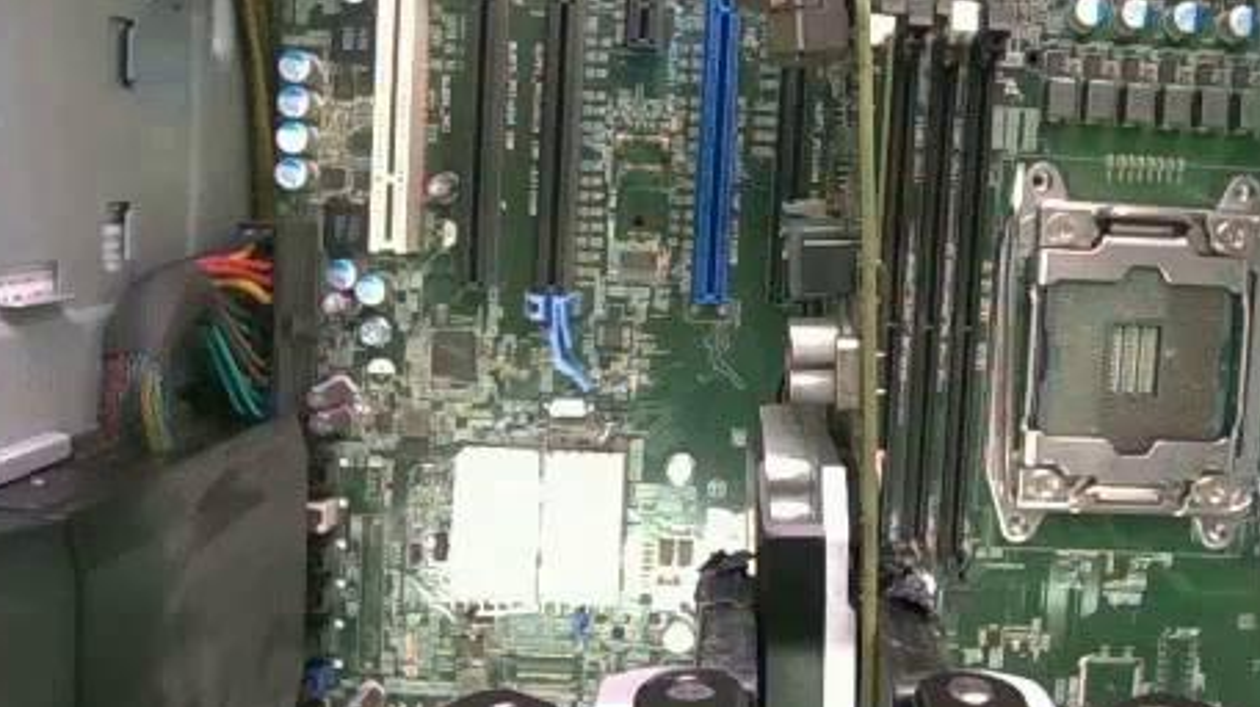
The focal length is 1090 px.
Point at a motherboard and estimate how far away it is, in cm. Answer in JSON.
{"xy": [1181, 26], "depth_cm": 28.3}
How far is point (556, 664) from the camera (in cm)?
29.5
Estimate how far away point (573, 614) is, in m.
0.292
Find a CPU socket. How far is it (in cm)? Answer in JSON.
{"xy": [1131, 307], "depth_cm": 29.3}
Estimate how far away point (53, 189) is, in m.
0.204
